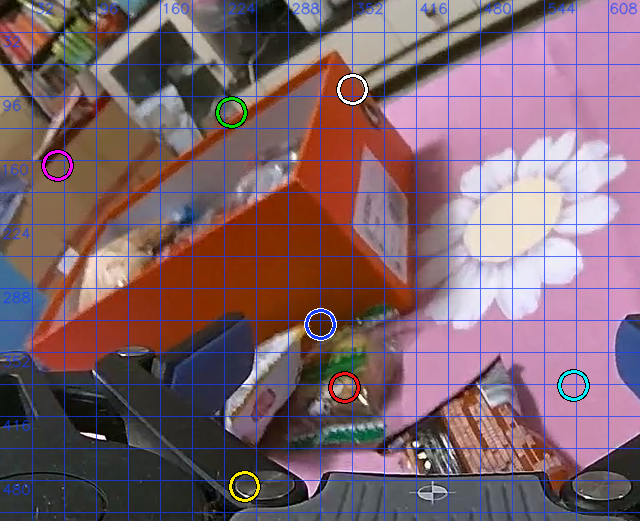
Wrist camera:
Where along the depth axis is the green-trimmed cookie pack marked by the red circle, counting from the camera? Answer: Around 274 millimetres
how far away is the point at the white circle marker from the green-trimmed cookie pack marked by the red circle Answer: Around 208 millimetres
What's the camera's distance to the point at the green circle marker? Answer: Around 1906 millimetres
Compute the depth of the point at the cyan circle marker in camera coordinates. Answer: Around 213 millimetres
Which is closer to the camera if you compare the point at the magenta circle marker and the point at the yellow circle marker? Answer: The point at the yellow circle marker
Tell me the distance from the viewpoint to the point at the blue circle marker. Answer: Around 321 millimetres
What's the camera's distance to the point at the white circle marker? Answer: Around 380 millimetres
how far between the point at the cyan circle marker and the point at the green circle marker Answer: Around 1828 millimetres
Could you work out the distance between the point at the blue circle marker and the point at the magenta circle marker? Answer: Around 1550 millimetres
